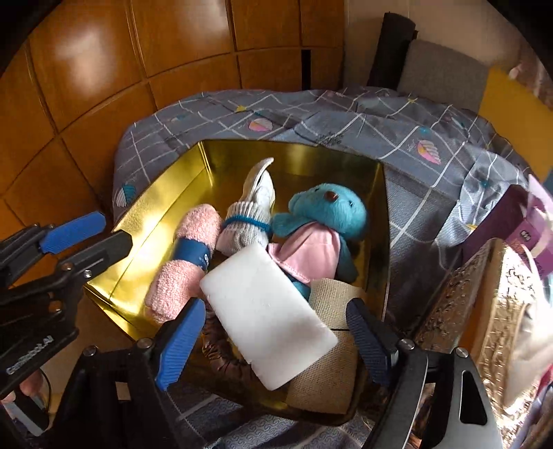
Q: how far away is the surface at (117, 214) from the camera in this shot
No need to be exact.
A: 0.30 metres.
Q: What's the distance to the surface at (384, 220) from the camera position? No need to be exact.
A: 0.18 metres.
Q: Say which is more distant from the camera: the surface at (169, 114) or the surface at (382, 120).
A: The surface at (169, 114).
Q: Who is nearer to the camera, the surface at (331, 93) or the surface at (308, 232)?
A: The surface at (308, 232).
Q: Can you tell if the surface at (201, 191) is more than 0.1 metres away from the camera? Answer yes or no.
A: Yes.
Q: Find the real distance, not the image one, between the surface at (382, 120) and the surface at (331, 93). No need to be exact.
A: 0.23 metres.
